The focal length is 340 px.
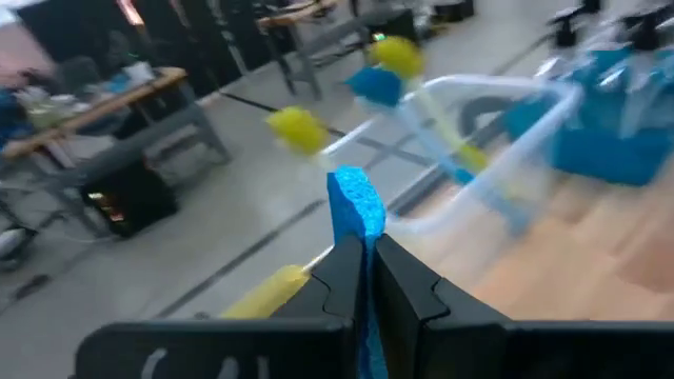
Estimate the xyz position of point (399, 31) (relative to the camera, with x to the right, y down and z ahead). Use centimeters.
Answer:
(62.7, -167.8, 352.8)

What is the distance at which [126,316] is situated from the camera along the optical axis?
71.24 inches

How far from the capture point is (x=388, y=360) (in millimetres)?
82

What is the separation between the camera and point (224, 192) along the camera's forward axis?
260.8 cm

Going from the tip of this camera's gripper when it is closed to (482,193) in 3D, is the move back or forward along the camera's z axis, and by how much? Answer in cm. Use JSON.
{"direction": "forward", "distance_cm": 16.5}

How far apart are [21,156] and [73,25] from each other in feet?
4.864

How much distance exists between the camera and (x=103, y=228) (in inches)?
100.02

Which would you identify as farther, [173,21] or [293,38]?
[173,21]

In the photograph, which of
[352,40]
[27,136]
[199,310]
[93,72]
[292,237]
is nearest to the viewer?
[199,310]

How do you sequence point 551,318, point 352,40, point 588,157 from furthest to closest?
point 352,40
point 588,157
point 551,318

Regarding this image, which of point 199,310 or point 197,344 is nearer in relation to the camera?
point 197,344

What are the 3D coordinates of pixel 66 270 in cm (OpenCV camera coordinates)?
(-192.0, 54.6, 238.0)

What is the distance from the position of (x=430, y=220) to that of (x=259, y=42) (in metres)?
4.985

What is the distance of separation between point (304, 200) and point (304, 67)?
181.5 centimetres

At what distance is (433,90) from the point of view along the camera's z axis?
1.531 ft

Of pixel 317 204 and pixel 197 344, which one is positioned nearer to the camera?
pixel 197 344

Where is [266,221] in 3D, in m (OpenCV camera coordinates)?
(-0.449, 0.180, 2.125)

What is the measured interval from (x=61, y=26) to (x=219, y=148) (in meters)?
1.775

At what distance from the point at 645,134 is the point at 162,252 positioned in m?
2.397

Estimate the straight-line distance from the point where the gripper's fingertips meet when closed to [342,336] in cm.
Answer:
7.6

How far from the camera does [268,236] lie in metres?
2.001

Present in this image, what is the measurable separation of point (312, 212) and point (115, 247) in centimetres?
151.8

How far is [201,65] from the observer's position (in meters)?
4.422

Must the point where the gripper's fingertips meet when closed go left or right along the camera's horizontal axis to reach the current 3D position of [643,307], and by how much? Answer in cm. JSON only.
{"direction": "right", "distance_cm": 26.8}

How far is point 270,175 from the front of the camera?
2614 millimetres

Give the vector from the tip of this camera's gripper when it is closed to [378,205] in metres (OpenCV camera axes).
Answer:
(0.003, -0.015, 0.002)

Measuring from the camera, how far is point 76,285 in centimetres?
218.2
